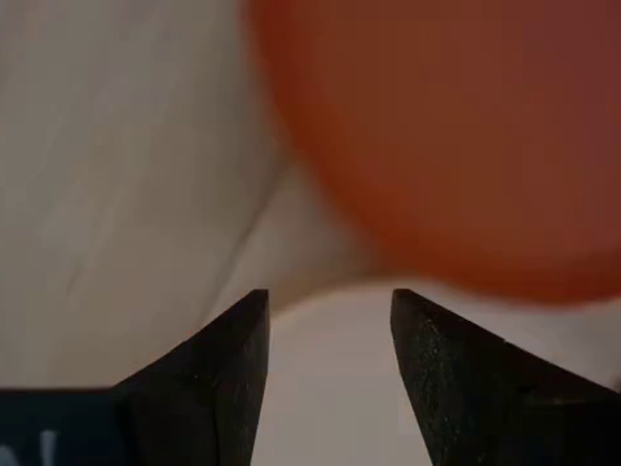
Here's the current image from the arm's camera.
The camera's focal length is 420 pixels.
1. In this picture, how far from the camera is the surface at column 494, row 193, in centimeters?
15.6 cm.
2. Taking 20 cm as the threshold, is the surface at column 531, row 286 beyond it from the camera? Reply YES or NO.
NO
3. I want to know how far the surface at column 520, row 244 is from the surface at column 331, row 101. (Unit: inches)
I'd say 3.5 in.
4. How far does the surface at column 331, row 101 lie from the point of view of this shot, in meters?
Estimated at 0.138 m.
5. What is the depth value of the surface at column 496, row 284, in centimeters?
Close to 16.0 cm.
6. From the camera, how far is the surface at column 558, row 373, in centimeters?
Approximately 6.5 cm.
